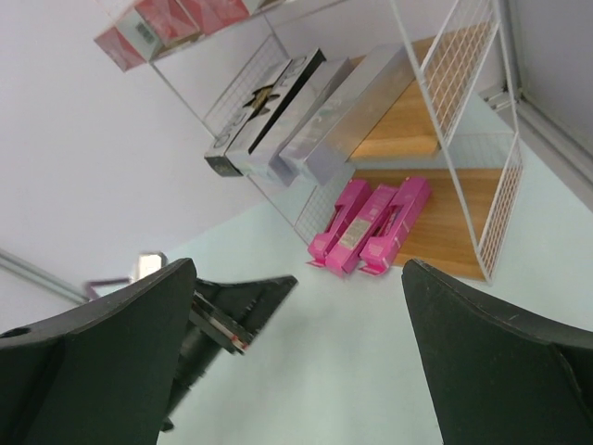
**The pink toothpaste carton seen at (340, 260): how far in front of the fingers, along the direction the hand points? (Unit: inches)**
9.0 inches

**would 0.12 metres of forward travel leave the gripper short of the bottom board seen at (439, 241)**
Yes

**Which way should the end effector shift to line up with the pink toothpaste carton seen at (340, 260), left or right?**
Right

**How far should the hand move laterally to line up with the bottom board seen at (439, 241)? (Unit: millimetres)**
Right by 201 millimetres

